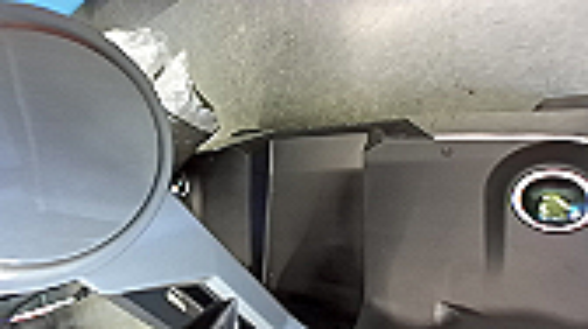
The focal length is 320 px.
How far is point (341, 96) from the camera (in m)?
0.671
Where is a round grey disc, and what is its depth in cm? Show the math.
Pixel: (82, 145)
Opposite edges: (78, 43), (78, 253)
Size in the image = 253 - 43 = 210 px
Physical size: about 12.1 cm
Depth = focal length * physical size / size in the image = 320 * 12.1 / 210 = 18.4 cm
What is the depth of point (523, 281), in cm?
28.0
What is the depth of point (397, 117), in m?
0.609
